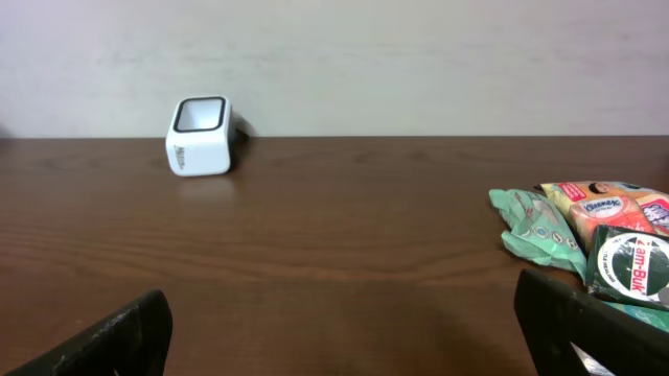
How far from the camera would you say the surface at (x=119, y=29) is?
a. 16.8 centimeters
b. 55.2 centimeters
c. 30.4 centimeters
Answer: b
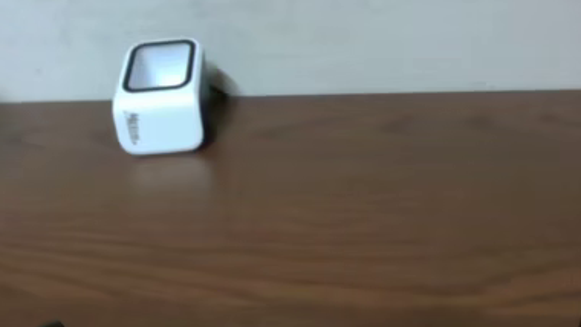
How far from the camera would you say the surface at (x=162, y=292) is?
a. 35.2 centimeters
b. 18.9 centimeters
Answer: a
